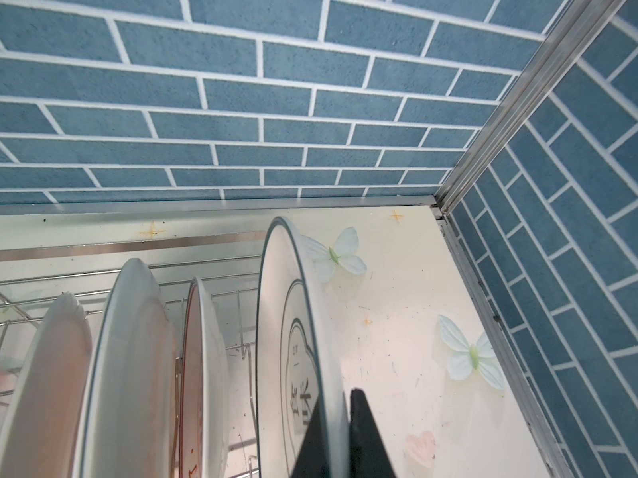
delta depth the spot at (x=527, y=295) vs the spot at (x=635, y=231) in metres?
about 0.121 metres
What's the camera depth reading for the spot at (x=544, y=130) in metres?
about 0.365 metres
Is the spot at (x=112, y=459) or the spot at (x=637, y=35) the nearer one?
the spot at (x=112, y=459)
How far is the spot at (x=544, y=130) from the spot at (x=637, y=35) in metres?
about 0.113 metres
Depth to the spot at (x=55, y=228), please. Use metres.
about 0.373 metres
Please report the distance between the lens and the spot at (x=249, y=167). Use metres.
about 0.416 metres
